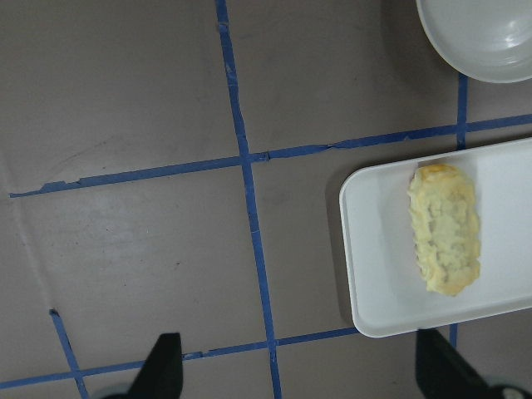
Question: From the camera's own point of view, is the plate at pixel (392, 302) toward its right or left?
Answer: right

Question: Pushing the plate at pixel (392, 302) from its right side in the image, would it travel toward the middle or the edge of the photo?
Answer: the middle

